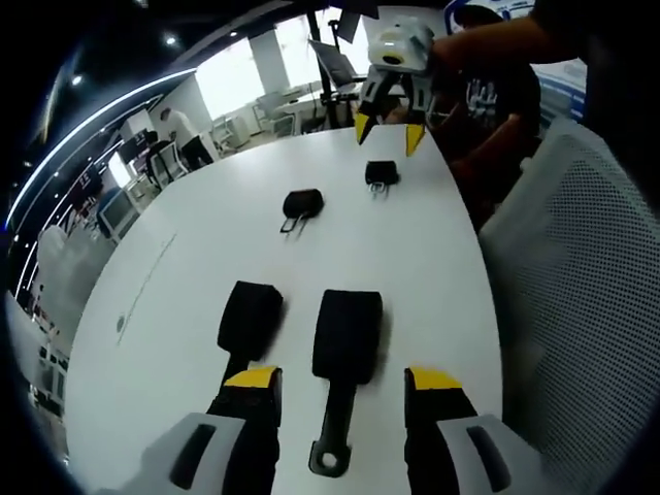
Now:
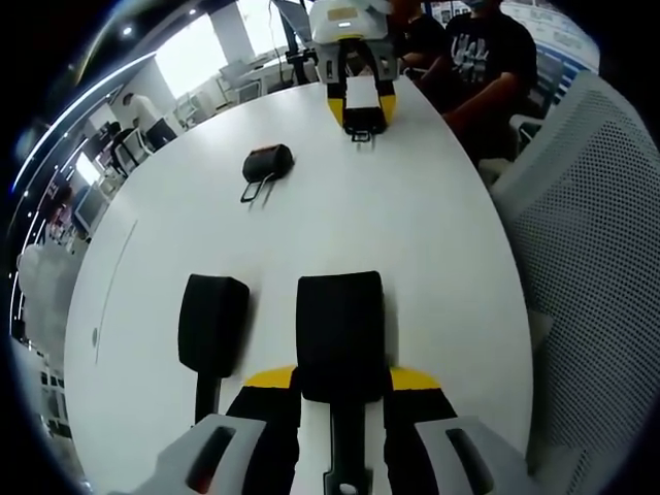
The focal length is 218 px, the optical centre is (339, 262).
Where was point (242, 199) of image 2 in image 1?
[281, 230]
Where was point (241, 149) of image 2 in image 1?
[277, 184]
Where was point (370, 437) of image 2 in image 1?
[362, 415]
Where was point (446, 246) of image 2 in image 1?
[434, 276]
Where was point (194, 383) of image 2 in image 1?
[225, 362]
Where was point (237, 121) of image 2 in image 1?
[274, 157]
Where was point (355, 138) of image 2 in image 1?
[373, 188]
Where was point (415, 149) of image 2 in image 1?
[421, 197]
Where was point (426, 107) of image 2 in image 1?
[437, 157]
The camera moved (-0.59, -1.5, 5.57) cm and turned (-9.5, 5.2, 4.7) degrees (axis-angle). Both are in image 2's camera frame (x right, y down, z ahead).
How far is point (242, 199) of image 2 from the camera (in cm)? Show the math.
Same point in image 1: (281, 230)
Lens distortion: too large to triangulate
Depth ≈ 20.9 cm
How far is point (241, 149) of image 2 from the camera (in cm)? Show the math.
Same point in image 1: (277, 184)
Lens distortion: too large to triangulate
Depth ≈ 28.7 cm
